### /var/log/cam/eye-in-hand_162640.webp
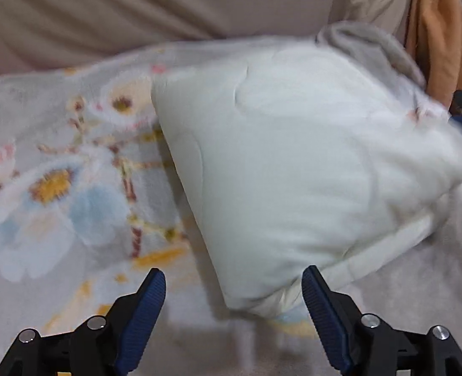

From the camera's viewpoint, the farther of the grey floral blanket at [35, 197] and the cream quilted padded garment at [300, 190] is the grey floral blanket.
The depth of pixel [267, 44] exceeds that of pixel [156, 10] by 121 millimeters.
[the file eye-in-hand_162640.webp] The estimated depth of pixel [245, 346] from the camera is 163 millimeters.
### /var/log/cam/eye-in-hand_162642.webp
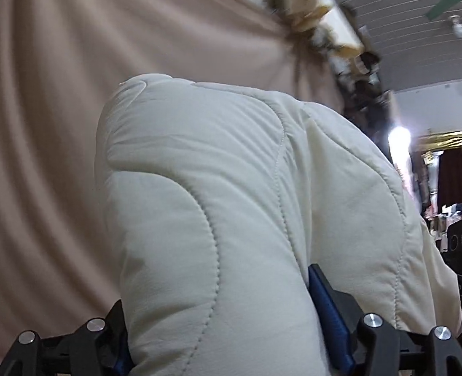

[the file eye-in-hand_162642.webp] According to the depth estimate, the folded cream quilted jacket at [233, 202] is 100 millimeters from the camera.
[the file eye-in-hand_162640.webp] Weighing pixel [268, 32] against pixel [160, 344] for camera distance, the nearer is pixel [160, 344].
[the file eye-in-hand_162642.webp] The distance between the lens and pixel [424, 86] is 1823 millimeters.
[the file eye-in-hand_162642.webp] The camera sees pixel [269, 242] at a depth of 96 millimeters.
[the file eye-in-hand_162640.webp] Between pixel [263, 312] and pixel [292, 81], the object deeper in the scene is pixel [292, 81].
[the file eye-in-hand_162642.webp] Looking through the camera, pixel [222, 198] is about 99 millimeters away.
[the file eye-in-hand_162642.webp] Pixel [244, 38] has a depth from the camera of 671 millimeters.
